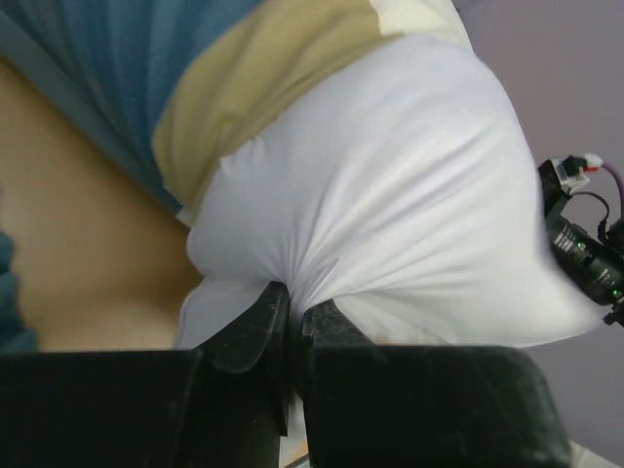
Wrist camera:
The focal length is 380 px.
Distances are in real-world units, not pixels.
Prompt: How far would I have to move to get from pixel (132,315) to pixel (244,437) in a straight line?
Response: 30.7 cm

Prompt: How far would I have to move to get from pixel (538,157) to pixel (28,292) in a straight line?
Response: 82.4 cm

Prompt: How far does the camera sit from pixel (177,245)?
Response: 36.0 cm

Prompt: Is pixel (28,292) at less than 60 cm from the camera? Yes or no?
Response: yes

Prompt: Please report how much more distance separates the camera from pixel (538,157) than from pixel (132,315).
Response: 41.5 cm

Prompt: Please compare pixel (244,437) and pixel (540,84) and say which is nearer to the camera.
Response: pixel (244,437)

